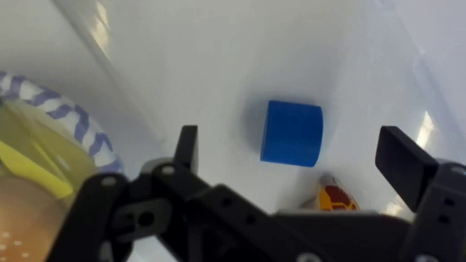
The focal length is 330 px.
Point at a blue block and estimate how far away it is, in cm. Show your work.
Pixel: (293, 127)
Edge pixels: (289, 163), (297, 103)
Apparent size = √((297 − 289)² + (163 − 103)²) = 61 px
Real size ≈ 3.3 cm
Distance from the camera = focal length × real size / apparent size = 330 × 3.3 / 61 = 17.9 cm
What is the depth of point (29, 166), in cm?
18.0
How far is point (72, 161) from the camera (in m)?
0.186
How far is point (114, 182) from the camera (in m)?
0.106
